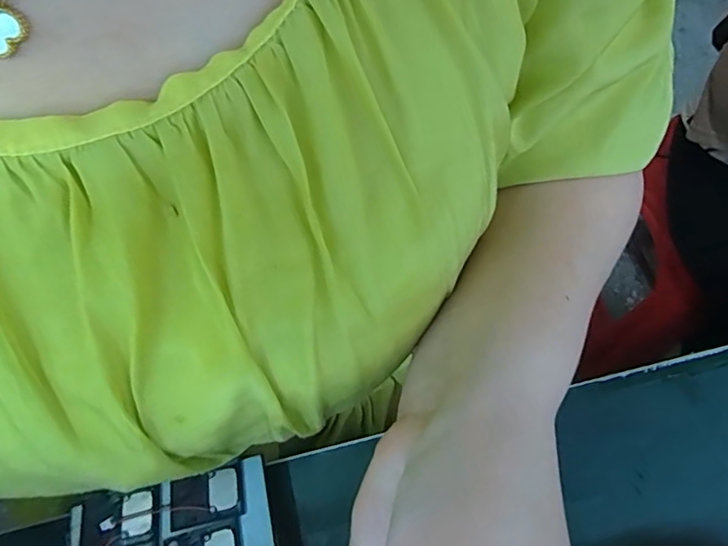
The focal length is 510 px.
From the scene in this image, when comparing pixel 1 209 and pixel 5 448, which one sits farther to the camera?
pixel 5 448

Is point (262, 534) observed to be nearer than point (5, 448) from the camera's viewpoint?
No

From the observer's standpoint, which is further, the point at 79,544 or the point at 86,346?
the point at 79,544

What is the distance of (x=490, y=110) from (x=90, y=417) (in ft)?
0.502

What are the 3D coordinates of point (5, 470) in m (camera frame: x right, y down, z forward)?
(-0.105, 0.059, 0.169)

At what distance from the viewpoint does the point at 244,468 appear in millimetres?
249

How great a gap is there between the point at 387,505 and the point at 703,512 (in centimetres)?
20.2

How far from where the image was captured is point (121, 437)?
16.4cm

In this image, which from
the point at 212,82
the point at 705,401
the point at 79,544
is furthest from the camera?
the point at 705,401

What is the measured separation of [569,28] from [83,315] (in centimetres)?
16.9

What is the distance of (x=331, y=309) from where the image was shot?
0.160m

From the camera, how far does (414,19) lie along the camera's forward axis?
0.136 m

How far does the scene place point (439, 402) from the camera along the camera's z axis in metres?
0.153

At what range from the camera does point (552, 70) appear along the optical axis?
0.173 meters

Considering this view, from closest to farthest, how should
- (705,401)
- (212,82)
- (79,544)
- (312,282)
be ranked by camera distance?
(212,82), (312,282), (79,544), (705,401)

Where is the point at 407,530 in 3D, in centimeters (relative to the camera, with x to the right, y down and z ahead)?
(1.1, 6.2, 12.4)

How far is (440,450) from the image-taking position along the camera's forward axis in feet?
0.435

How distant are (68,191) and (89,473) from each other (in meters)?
0.088

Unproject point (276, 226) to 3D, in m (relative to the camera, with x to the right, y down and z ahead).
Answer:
(-0.024, -0.014, 0.150)

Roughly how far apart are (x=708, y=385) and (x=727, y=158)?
0.358 meters

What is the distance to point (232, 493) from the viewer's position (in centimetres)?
24.3

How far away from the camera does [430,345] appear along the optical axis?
18.9 cm

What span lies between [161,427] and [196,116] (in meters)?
0.097
